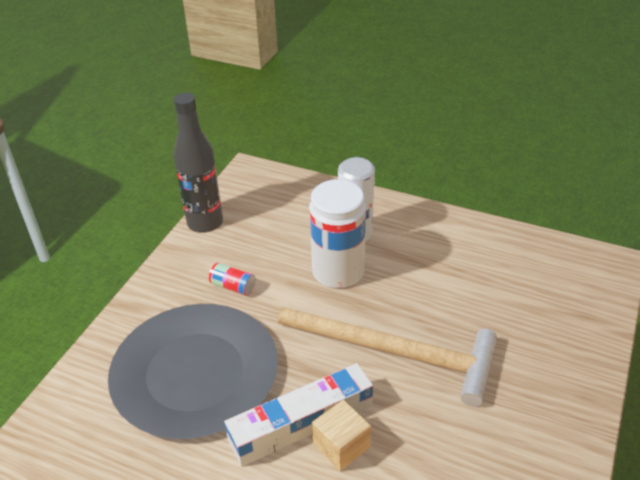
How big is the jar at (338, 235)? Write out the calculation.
Physical span: about 15.8 cm
Endpoints: (338, 180), (338, 287)
Apparent span = 287 - 180 = 107 px
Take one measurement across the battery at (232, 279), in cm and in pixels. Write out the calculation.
Physical span: about 6.6 cm
Endpoints: (210, 271), (253, 286)
Apparent span = sqrt((253 - 210)^2 + (286 - 271)^2) = 46 px
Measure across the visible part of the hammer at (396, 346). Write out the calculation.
Physical span: about 29.1 cm
Endpoints: (278, 317), (489, 370)
Apparent span = sqrt((489 - 278)^2 + (370 - 317)^2) = 218 px
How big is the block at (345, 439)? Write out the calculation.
Physical span: about 6.4 cm
Endpoints: (325, 413), (358, 455)
Apparent span = sqrt((358 - 325)^2 + (455 - 413)^2) = 53 px
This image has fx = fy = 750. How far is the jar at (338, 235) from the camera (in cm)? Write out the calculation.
Distance = focal length * physical span / apparent span = 750 * 15.8 / 107 = 110.7 cm
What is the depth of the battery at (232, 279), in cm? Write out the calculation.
Distance = focal length * physical span / apparent span = 750 * 6.6 / 46 = 107.6 cm
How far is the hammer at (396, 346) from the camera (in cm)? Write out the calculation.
Distance = focal length * physical span / apparent span = 750 * 29.1 / 218 = 100.1 cm
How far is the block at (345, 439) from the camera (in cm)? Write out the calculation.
Distance = focal length * physical span / apparent span = 750 * 6.4 / 53 = 90.6 cm
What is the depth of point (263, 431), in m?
0.871
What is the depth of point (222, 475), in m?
0.880
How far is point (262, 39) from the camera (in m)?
2.859
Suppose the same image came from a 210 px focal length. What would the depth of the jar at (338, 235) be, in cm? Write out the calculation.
Distance = focal length * physical span / apparent span = 210 * 15.8 / 107 = 31.0 cm
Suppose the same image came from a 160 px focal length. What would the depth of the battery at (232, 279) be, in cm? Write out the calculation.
Distance = focal length * physical span / apparent span = 160 * 6.6 / 46 = 23.0 cm
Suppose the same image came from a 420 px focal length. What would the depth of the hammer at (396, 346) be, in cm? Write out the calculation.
Distance = focal length * physical span / apparent span = 420 * 29.1 / 218 = 56.1 cm
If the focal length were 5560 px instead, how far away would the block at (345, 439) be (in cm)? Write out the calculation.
Distance = focal length * physical span / apparent span = 5560 * 6.4 / 53 = 671.4 cm
